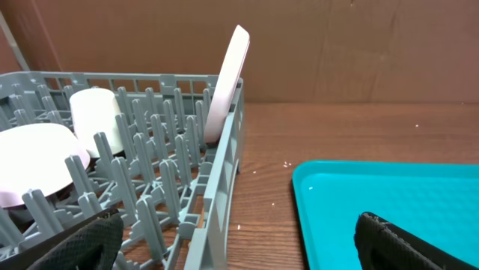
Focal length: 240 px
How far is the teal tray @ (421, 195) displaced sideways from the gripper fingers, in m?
Right by 0.253 m.
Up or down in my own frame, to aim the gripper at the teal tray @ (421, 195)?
Down.
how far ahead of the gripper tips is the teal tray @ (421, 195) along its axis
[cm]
19.5 cm.
